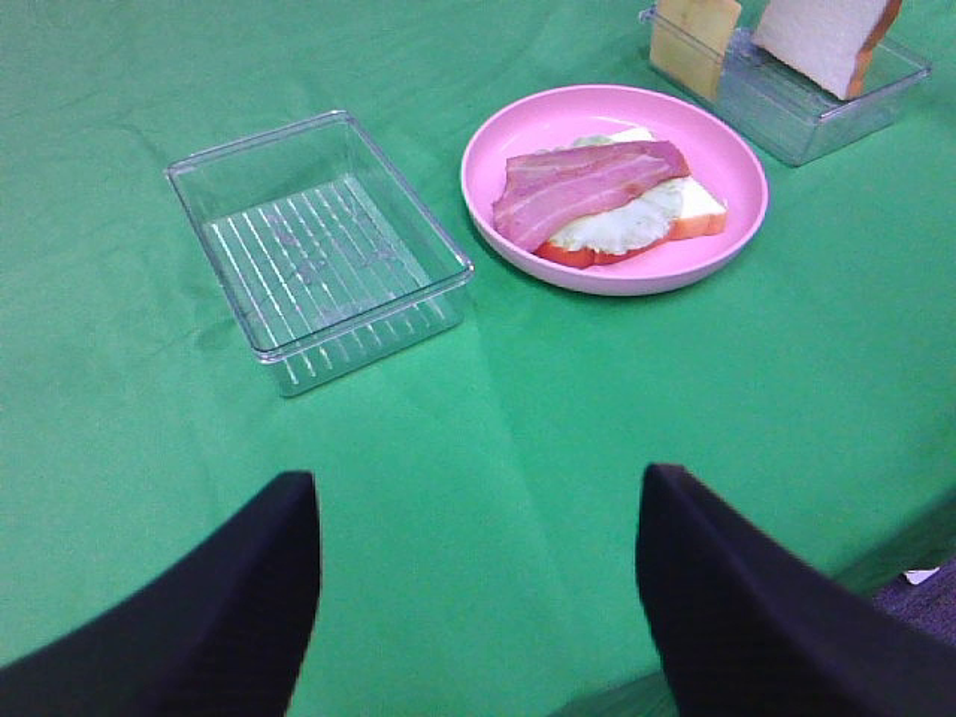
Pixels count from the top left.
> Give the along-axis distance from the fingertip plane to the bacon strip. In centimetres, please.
Approx. 39.5 centimeters.
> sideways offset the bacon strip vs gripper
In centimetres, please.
Right 6.1 centimeters.
